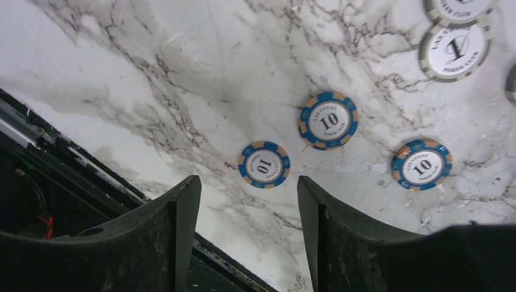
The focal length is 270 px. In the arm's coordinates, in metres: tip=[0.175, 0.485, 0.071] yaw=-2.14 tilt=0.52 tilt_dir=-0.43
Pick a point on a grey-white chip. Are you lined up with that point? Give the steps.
Grey-white chip: pixel (455, 50)
Going straight down, the gripper lands at: (258, 146)
Error right in the image: about 0.124 m
Error up in the image: about 0.068 m
Image right, in the arm's axes = (cos(yaw), sin(yaw)) = (cos(-2.14), sin(-2.14)) = (-0.539, -0.842)
Image up, in the arm's axes = (-sin(yaw), cos(yaw)) = (0.842, -0.539)
Move = error right * image right + error up * image up = 0.124 * (-0.539, -0.842) + 0.068 * (0.842, -0.539) = (-0.010, -0.141) m
Goal = tip + move = (0.175, 0.485) + (-0.010, -0.141) = (0.165, 0.344) m
Distance to move = sqrt((-0.010)^2 + (-0.141)^2) = 0.141 m
Lined up (within 0.02 m)? 0.141 >= 0.02, so no
